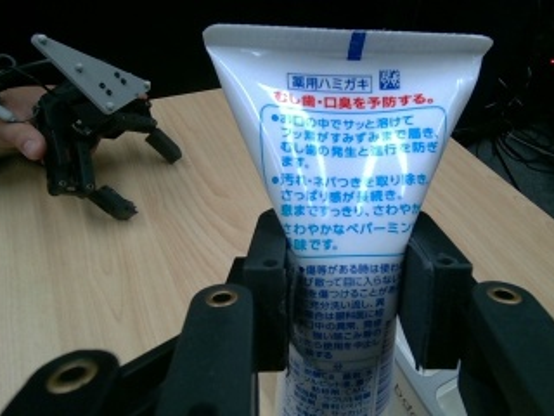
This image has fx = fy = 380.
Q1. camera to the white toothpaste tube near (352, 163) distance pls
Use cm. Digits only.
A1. 8

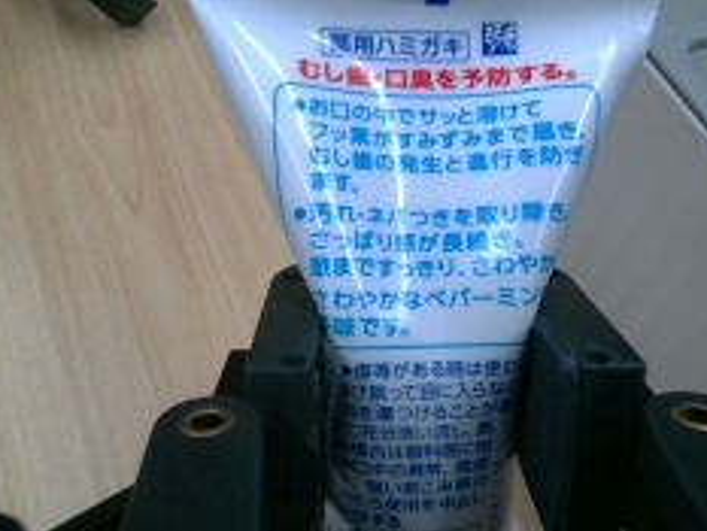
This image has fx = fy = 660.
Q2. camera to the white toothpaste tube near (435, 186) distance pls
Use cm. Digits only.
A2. 8

